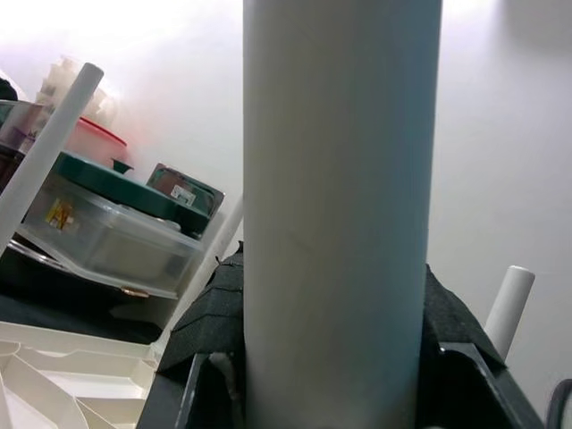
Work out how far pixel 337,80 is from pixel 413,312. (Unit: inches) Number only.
1.6
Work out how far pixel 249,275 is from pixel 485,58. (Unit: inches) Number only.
35.5
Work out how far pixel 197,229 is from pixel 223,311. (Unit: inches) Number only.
34.5
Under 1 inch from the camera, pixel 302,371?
no
